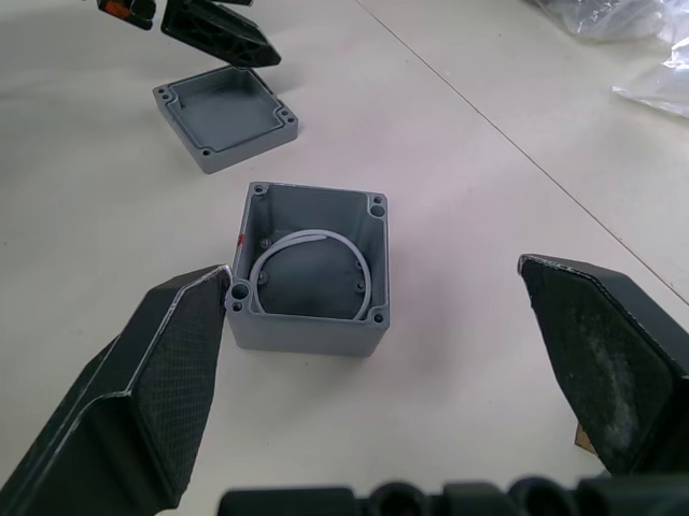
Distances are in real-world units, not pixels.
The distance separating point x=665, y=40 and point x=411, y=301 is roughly 36.1 centimeters.
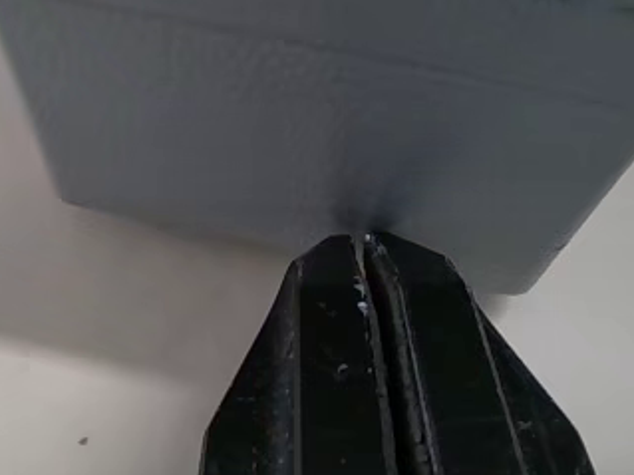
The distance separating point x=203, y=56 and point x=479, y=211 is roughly 3.7 centimeters.
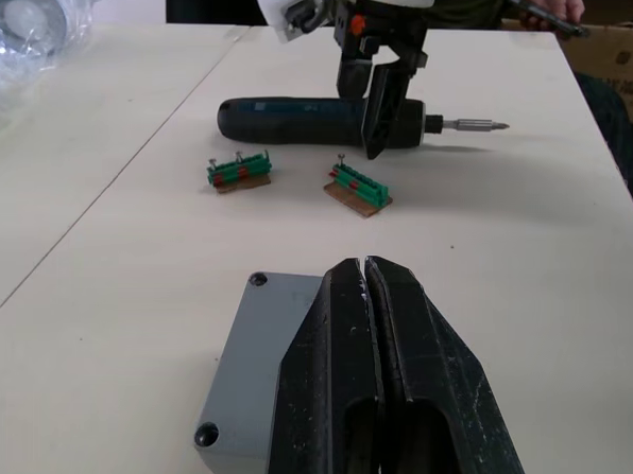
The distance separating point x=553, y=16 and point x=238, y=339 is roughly 92.5 centimeters.
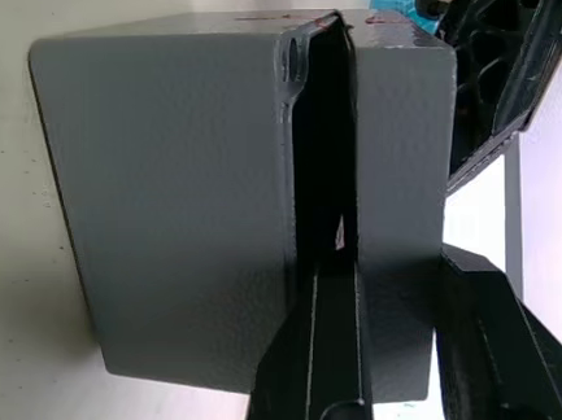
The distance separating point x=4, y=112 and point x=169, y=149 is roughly 2.5 centimeters.
